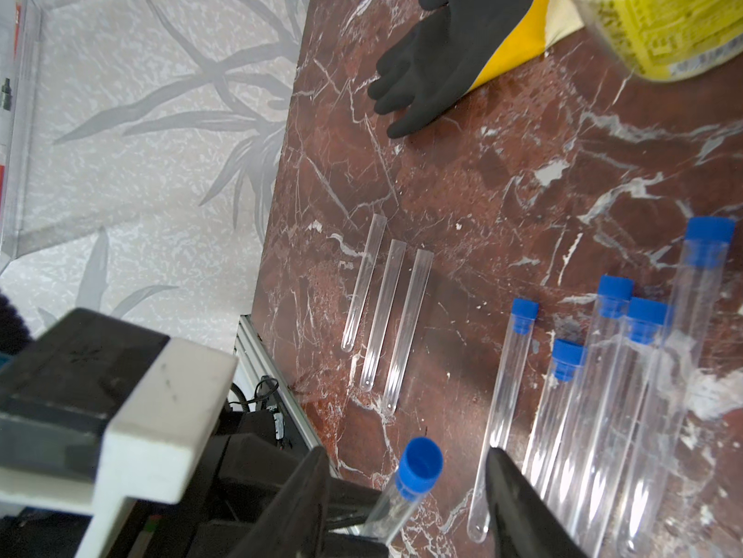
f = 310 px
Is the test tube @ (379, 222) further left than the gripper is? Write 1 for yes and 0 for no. 1
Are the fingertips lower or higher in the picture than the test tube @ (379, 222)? lower
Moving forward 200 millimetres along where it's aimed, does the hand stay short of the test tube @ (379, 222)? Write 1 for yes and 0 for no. 1
